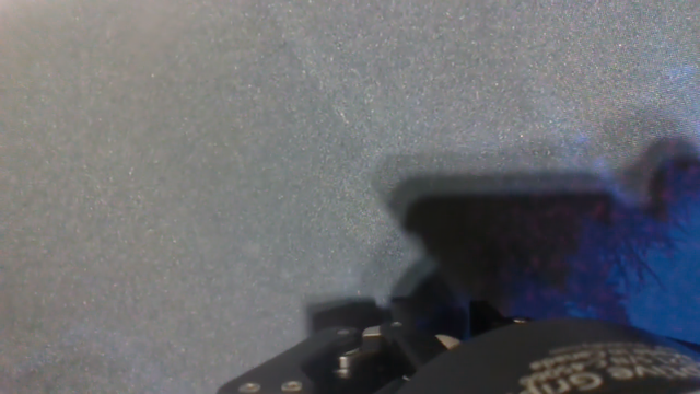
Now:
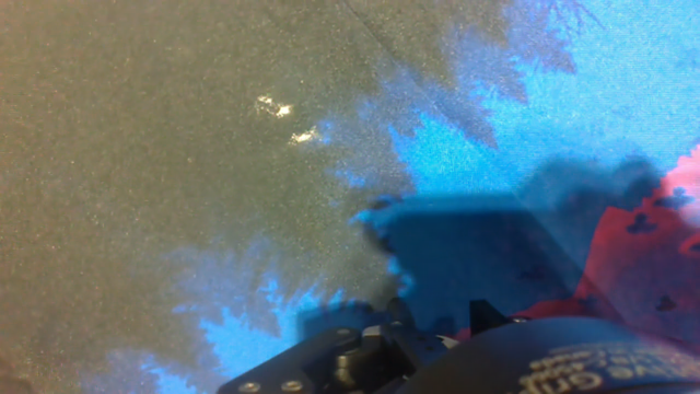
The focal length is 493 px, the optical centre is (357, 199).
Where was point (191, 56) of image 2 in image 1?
[258, 252]
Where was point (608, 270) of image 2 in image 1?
out of view
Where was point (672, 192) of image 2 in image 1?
out of view
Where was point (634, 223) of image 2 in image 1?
out of view
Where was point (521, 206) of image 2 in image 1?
out of view
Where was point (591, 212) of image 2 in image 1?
out of view
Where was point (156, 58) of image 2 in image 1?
[226, 250]
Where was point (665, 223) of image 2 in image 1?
out of view
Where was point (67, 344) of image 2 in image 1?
out of view
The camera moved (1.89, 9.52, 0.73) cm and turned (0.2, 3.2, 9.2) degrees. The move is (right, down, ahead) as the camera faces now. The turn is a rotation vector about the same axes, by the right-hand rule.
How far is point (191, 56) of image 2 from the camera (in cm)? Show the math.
Match in image 1: (258, 252)
Lens distortion: small
Without the rotation = (258, 252) rotated by (-0.2, -3.2, -9.2) degrees = (239, 272)
Parallax in y = 272 - 56 = 216 px
Pixels from centre = 272 - 199 = 73 px
Depth = (focal length × move down - pixels from centre × move ahead) / parallax = (493 × 9.52 - 73 × 0.73) / 216 = (4693.36 - 53.29) / 216 = 4640.07 / 216 = 21.5 cm
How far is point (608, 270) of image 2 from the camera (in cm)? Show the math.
Match in image 1: out of view, so can't triangulate
Depth ≈ 23.1 cm
